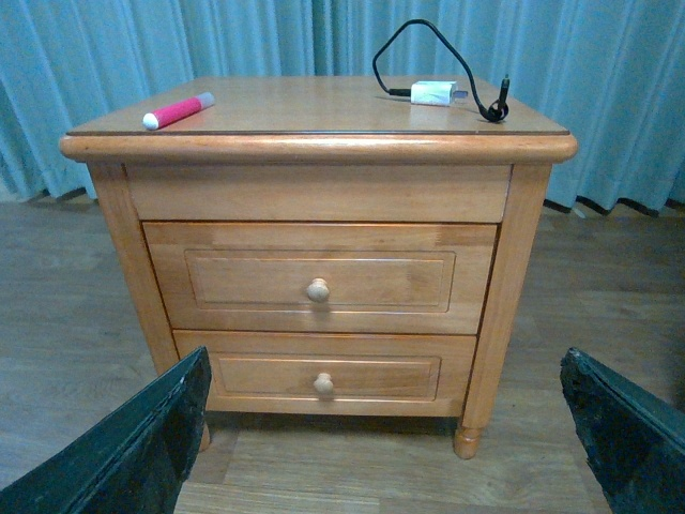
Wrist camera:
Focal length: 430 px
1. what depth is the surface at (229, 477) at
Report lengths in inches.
24.3 inches.
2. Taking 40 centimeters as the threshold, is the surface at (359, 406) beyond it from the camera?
Yes.
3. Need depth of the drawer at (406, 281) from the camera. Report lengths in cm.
46.8 centimeters.
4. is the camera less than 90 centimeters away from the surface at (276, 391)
Yes.
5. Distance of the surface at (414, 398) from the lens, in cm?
56.6 centimeters.
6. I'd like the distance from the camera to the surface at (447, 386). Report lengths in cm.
55.1 centimeters.
